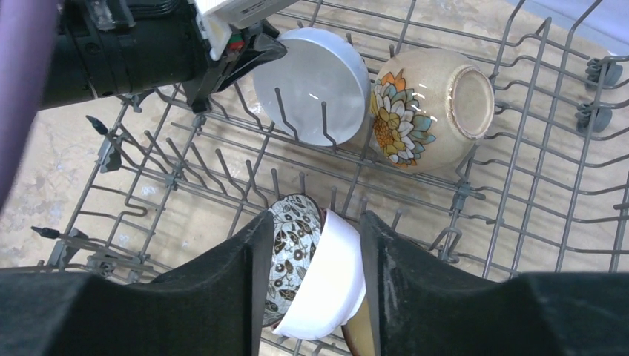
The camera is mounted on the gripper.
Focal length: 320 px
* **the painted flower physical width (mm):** 45
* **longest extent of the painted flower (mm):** 75
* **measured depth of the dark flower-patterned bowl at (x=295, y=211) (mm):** 310
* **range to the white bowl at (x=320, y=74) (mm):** 285
